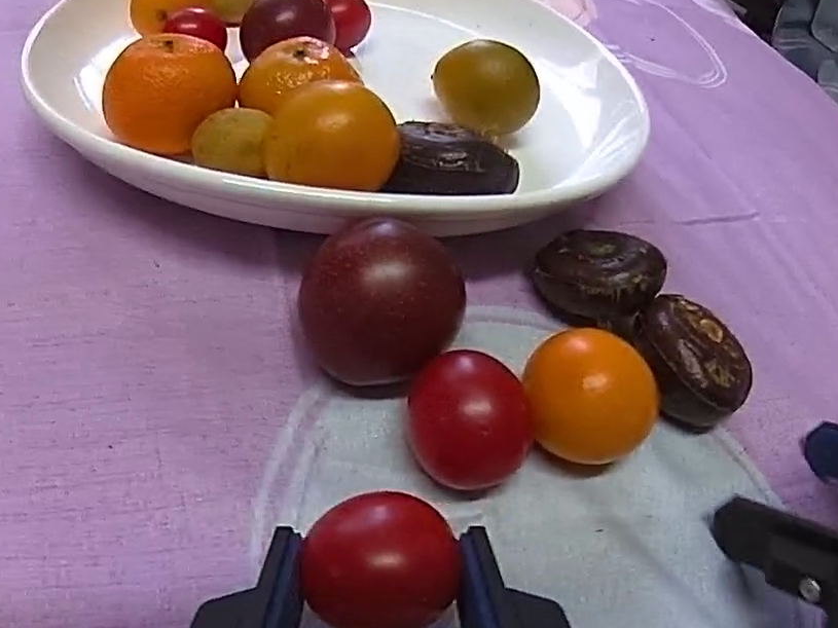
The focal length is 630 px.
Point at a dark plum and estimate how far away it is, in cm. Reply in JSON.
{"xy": [383, 299], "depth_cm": 14.2}
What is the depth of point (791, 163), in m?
0.301
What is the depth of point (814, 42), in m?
0.809
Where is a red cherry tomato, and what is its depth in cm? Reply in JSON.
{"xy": [379, 564], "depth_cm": 10.7}
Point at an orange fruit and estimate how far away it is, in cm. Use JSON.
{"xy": [590, 395], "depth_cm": 14.4}
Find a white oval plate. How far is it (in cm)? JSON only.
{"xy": [567, 96], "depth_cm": 26.0}
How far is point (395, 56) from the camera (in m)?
0.266
